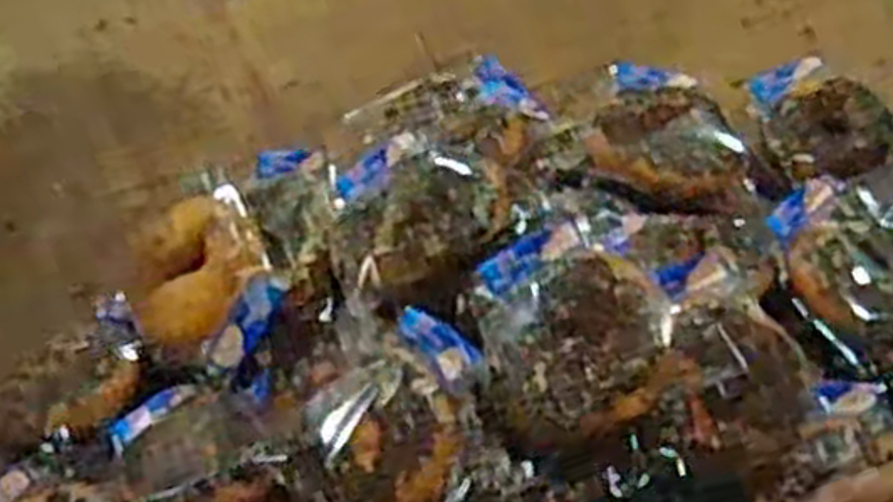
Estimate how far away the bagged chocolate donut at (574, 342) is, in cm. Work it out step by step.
Edges: (565, 227), (565, 458)
Real size: about 10.7 cm
Size in the image = 458 - 227 = 231 px
Focal length: about 1240 px
Distance from the camera = focal length * real size / size in the image = 1240 * 10.7 / 231 = 57.4 cm
